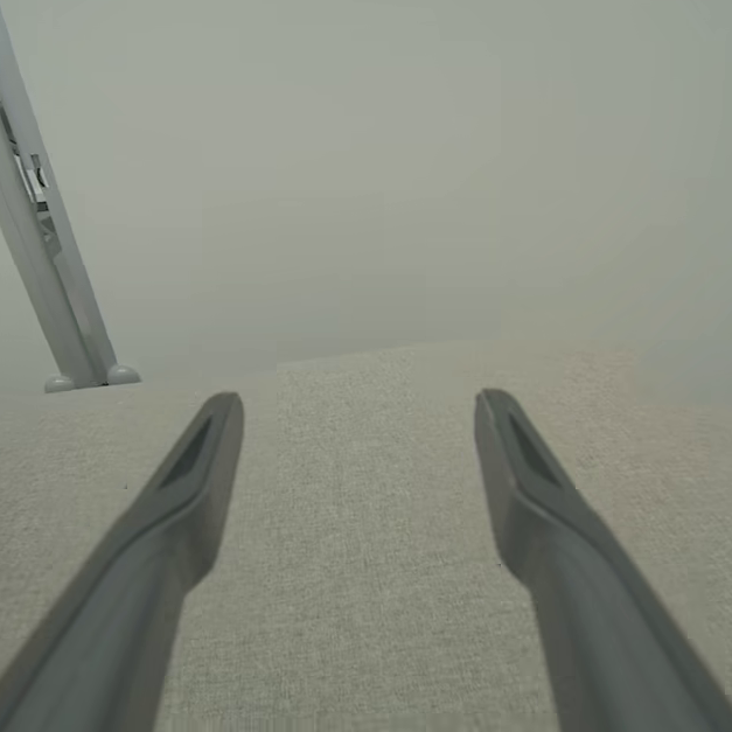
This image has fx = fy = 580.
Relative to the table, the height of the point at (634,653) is 13.7 cm.
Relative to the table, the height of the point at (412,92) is 16.2 cm.
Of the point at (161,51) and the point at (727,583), the point at (727,583) is lower.
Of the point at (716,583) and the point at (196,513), the point at (196,513) is higher.
